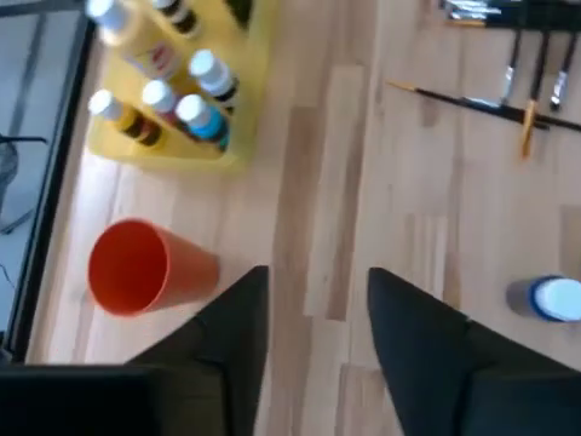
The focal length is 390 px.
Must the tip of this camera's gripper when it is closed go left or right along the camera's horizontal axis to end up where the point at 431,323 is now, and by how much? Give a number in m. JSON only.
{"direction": "right", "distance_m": 0.018}

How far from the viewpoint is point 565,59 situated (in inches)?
14.74

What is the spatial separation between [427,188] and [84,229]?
0.427m

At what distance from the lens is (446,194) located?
1.276 feet

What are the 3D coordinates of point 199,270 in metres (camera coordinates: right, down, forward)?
(-0.090, 0.052, 0.384)

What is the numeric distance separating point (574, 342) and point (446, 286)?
0.110 meters

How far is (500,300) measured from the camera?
0.358 meters

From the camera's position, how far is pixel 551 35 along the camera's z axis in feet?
1.271

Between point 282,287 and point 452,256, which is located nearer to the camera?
point 452,256

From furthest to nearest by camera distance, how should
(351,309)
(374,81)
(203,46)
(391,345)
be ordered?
1. (203,46)
2. (374,81)
3. (351,309)
4. (391,345)

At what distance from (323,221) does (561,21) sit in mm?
300

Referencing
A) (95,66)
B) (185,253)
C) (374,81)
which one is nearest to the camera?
(185,253)

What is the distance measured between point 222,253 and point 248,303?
0.373 m

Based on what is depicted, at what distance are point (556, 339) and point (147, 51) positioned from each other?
462 millimetres

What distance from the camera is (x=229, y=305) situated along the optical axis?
79 mm

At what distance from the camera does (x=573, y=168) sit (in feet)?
1.187

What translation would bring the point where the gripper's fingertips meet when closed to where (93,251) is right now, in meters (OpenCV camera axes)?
(-0.184, 0.010, 0.237)

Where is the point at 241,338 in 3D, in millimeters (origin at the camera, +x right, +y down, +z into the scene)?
(-9, 21, 68)

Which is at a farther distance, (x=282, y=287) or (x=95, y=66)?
(x=95, y=66)

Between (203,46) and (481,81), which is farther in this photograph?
(203,46)

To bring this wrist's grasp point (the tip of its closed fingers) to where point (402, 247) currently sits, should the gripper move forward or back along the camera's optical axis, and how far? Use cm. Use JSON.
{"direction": "forward", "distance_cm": 28.2}

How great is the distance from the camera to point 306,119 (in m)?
0.446

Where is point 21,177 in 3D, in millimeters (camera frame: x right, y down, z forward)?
(-1225, -184, 1739)

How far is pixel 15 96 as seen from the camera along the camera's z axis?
1858 millimetres

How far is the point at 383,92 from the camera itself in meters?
0.427

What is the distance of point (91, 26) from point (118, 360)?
0.474m

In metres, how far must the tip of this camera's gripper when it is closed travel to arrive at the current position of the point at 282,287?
0.314
